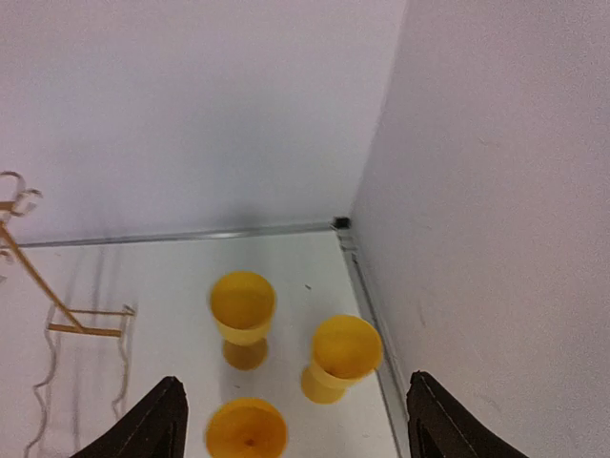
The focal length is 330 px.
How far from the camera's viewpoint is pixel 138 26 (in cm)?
35.3

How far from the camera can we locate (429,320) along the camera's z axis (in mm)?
439

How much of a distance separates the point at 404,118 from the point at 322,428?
0.49m

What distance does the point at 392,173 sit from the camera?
0.53 metres

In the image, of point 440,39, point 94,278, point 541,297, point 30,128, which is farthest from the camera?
point 94,278

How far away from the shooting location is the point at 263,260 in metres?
0.63

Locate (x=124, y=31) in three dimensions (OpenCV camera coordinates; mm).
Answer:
(-240, -274, 352)

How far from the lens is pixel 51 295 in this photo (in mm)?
348

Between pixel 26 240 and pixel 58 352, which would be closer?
pixel 58 352

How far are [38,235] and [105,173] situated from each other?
273mm

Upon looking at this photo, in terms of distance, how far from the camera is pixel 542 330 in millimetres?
243

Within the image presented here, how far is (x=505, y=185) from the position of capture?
28.9 centimetres

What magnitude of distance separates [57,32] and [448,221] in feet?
1.98

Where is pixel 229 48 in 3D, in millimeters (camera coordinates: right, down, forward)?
(-98, -256, 409)

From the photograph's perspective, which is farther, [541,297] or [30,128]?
[30,128]

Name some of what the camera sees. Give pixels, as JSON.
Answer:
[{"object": "yellow glass", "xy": [345, 354]}, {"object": "yellow glasses", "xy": [242, 310]}]

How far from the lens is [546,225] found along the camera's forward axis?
0.24 metres

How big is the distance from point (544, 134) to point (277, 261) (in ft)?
1.64
